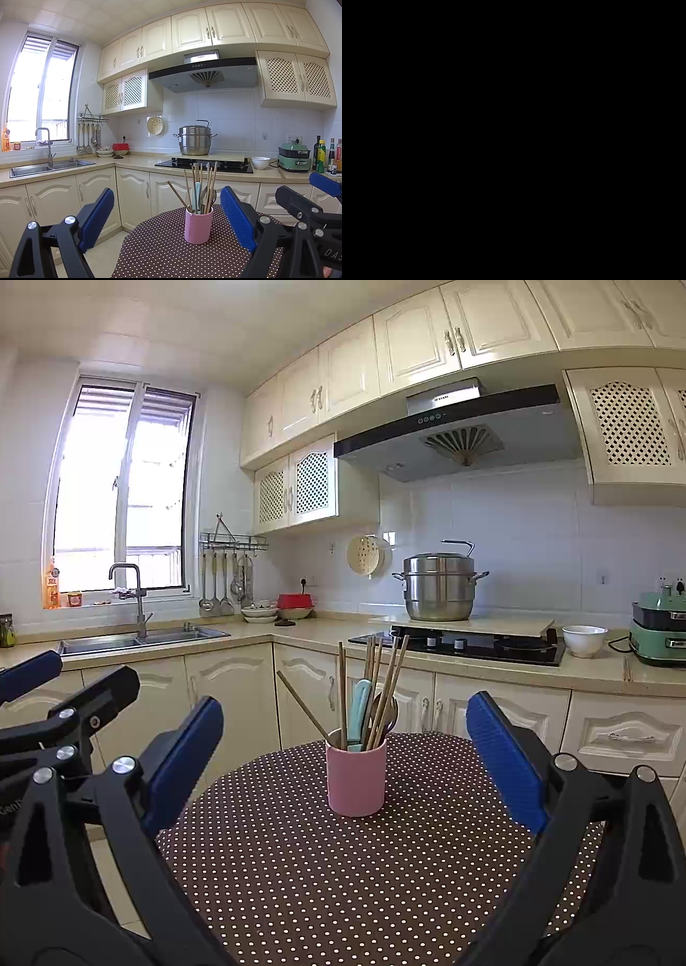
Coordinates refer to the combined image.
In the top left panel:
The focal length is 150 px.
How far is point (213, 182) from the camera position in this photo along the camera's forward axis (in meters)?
0.427

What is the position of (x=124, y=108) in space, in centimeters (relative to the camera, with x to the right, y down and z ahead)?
(-53.5, -36.0, 162.7)

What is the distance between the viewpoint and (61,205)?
78.6 centimetres

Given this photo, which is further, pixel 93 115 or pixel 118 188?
pixel 93 115

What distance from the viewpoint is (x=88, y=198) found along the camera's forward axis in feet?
3.353

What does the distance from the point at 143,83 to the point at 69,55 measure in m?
1.141

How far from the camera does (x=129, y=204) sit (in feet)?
4.173

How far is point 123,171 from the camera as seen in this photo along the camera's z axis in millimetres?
1277

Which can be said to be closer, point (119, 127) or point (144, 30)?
point (144, 30)

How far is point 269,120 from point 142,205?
142.1cm

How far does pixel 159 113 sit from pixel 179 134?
618 mm

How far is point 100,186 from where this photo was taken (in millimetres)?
1157

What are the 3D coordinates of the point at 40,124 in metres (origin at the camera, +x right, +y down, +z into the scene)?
(-1.386, -0.188, 1.126)

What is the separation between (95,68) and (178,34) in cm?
120.0

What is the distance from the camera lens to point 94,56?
5.361ft

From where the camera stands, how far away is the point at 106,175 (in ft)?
4.034

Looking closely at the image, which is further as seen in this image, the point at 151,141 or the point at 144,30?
the point at 151,141
